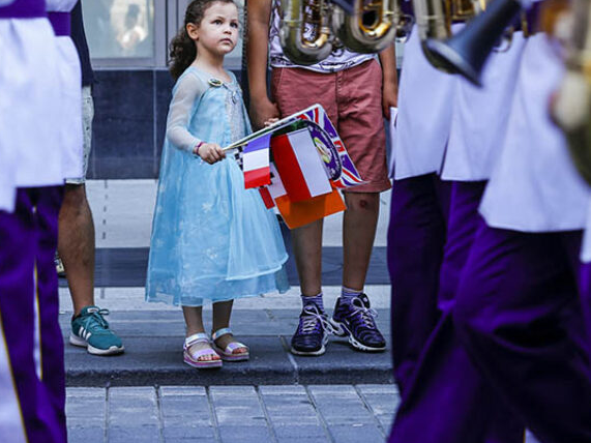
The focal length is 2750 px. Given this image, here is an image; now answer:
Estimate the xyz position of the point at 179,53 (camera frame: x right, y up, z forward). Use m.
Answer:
(-0.42, 0.61, 9.93)

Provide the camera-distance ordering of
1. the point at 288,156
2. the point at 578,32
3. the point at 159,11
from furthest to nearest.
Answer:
1. the point at 159,11
2. the point at 288,156
3. the point at 578,32

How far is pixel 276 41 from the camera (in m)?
10.2

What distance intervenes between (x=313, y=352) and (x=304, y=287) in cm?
27

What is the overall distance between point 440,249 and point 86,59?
286 cm

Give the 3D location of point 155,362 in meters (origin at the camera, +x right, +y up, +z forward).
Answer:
(-0.49, -0.50, 9.67)

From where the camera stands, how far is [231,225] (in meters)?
9.44

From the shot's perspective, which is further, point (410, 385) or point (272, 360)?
point (272, 360)

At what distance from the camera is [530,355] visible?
5.53 m

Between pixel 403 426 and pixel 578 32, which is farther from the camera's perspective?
pixel 403 426

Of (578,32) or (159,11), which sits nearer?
(578,32)

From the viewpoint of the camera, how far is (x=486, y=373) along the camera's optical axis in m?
5.68

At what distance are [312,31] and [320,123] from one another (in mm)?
1094

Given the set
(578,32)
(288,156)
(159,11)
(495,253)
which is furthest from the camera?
(159,11)

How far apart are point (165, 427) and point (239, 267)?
0.93 meters

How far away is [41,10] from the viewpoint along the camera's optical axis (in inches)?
224

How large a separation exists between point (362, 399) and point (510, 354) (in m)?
3.72

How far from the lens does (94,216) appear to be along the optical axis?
55.0ft

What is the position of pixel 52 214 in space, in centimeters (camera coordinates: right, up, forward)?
(-54, 1, 607)

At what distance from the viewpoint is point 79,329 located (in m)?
9.95

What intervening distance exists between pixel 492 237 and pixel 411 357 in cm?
160

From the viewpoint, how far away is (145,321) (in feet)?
36.1

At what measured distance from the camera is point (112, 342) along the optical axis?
9818 millimetres
